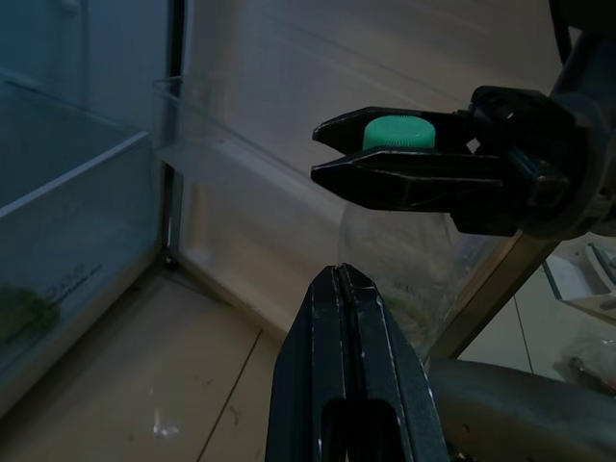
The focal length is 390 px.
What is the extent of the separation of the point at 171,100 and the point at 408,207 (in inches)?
18.61

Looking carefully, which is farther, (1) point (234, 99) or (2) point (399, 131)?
(1) point (234, 99)

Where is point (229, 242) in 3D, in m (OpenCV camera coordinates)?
(-0.145, 0.019, 0.698)

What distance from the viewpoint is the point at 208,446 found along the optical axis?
607mm

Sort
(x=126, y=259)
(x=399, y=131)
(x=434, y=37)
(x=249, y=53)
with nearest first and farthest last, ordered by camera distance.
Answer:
(x=399, y=131) → (x=434, y=37) → (x=249, y=53) → (x=126, y=259)

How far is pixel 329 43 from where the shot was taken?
17.20 inches

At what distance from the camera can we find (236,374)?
0.699m

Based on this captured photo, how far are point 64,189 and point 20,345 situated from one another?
220 mm

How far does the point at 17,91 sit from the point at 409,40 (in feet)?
1.958

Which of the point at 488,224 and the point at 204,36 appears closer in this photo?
the point at 488,224

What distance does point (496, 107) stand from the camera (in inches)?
5.82

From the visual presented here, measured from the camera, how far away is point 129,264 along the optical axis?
691 millimetres

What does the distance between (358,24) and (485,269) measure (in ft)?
0.996

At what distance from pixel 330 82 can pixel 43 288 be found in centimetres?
45.8

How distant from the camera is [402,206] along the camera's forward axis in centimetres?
14.3

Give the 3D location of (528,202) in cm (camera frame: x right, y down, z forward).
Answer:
(7.3, -1.0, 12.9)

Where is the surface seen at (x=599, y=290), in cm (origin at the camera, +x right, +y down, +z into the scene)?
(84.7, 17.2, 112.4)

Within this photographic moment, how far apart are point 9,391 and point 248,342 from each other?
36.9 centimetres

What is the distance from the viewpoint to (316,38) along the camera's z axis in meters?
0.442

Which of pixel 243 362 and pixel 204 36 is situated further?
pixel 243 362

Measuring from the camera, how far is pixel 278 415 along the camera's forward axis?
67mm

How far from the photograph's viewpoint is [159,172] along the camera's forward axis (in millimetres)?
640

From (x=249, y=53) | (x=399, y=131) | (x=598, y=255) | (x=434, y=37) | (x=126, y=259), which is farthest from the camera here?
(x=598, y=255)
